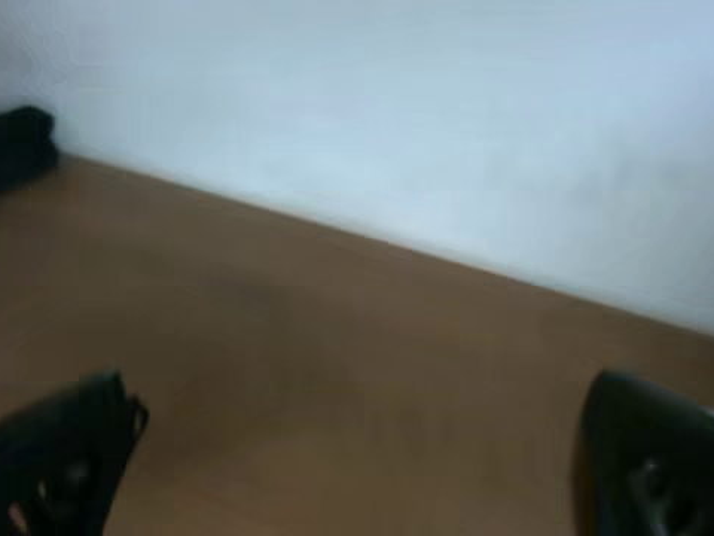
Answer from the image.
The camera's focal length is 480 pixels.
Q: Let me check the distance from the spot at (391,420) to the spot at (463,431).
1. 36 millimeters
2. 68 millimeters
A: 2
Q: For my depth test, please say which of the spot at (391,420) and the spot at (43,262) is the farther object.
1. the spot at (43,262)
2. the spot at (391,420)
A: 1
Q: What's the z-distance of the spot at (603,431) from the camera?
1. 185 millimeters
2. 126 millimeters
3. 85 millimeters
A: 3
Q: How far away from the viewer does the spot at (463,431) sit?
1. 311 millimeters
2. 453 millimeters
A: 2
Q: Of the spot at (342,435) and the spot at (24,224), which lies nearer to the camera?
1. the spot at (342,435)
2. the spot at (24,224)
A: 1
